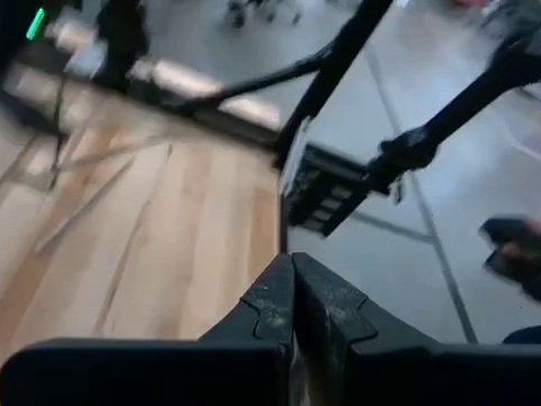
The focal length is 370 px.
Q1. Could you tell me how far apart the surface at (503,105) and the surface at (292,43) really are?
A) 3.24 meters
B) 5.82 meters
A1. A)

Q2. Is it the case that the surface at (503,105) lies farther from the camera than the surface at (510,294)?
A) Yes
B) No
A2. A)

Q3. Tell me the distance from the camera to the surface at (121,24).
A) 0.58 meters
B) 1.13 meters
C) 0.30 meters
A3. A)

